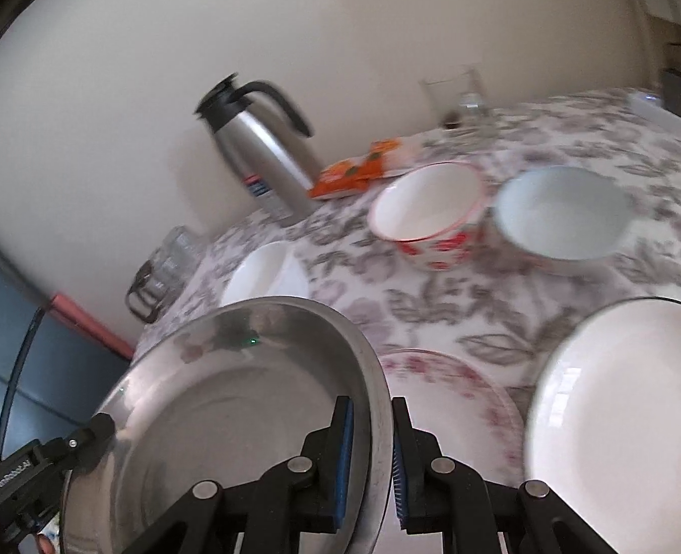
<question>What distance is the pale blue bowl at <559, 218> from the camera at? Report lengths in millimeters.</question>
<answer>216 mm.</answer>
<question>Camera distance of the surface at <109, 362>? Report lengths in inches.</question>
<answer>47.8 in.</answer>
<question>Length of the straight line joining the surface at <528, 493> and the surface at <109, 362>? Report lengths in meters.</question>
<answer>1.732 m.</answer>
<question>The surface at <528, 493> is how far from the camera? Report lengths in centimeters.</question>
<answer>5.2 cm.</answer>
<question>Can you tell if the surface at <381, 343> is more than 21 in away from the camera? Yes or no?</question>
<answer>No.</answer>
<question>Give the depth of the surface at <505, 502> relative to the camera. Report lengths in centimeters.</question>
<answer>5.5 cm.</answer>
